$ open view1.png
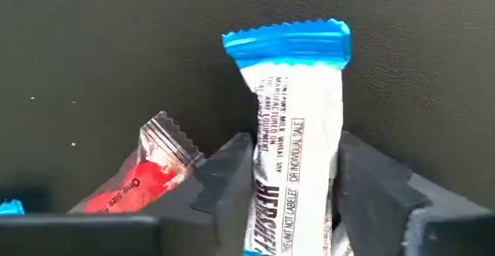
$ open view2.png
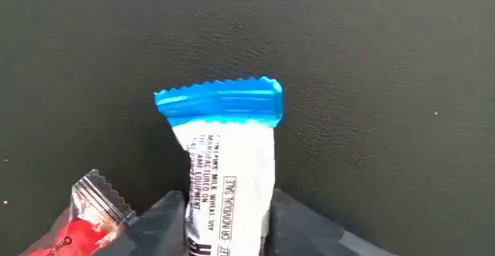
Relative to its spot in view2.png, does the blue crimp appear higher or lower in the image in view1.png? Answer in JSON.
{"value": "higher"}
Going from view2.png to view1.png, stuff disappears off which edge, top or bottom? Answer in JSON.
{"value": "top"}
